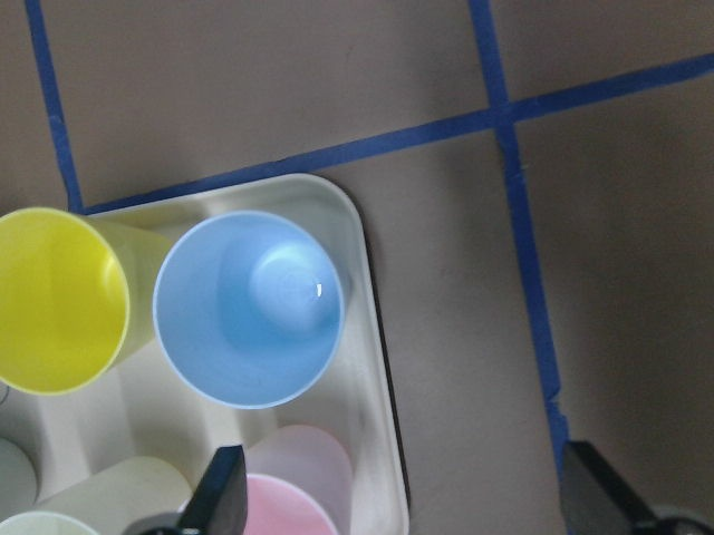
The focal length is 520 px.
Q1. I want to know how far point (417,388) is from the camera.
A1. 0.281 m.

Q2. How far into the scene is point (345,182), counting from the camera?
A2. 0.277 m.

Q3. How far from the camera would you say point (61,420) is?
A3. 0.304 m.

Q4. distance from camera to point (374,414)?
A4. 0.281 m.

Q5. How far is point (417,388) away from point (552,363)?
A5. 0.072 m.

